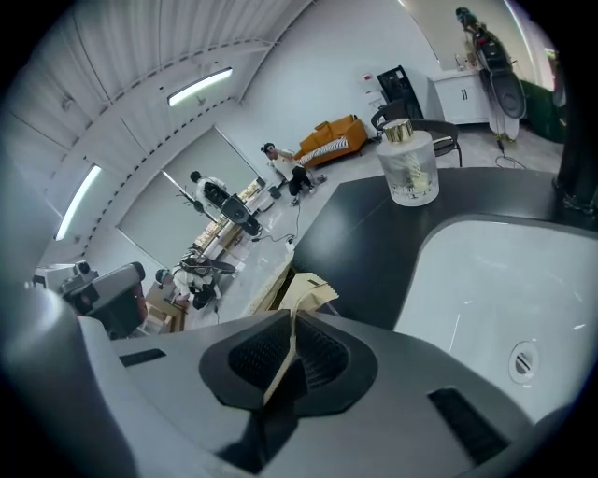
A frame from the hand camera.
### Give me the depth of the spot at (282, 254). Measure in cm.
169.6 centimeters

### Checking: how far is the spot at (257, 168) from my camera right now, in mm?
3505 millimeters

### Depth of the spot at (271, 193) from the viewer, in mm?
3266 millimeters

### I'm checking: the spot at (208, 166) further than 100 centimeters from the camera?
Yes

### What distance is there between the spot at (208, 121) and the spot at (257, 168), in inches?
69.4 inches

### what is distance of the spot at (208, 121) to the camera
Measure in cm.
253.0 centimeters

